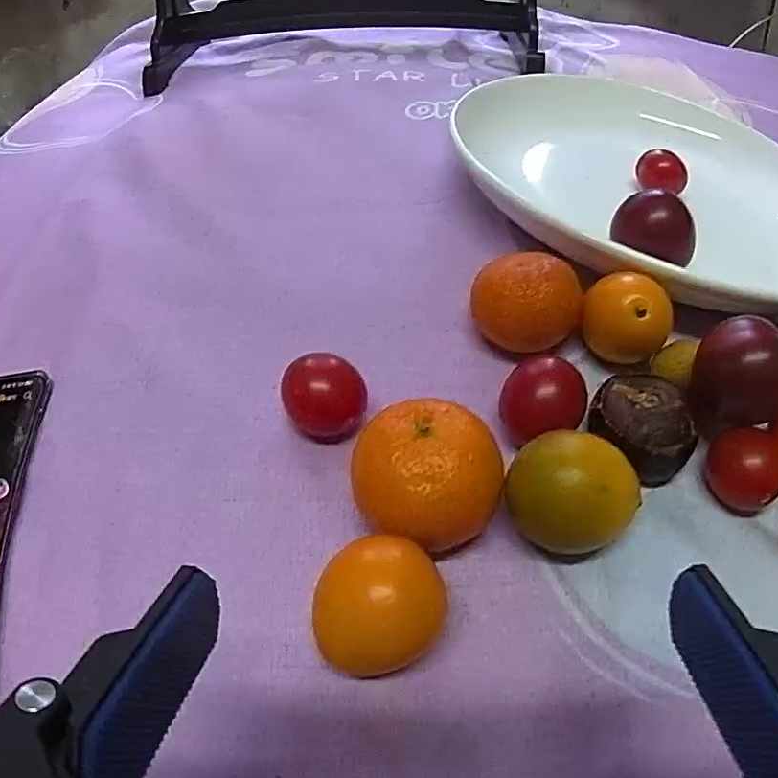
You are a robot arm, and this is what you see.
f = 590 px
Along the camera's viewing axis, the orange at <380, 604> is 141 mm out.
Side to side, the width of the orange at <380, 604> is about 37 mm.
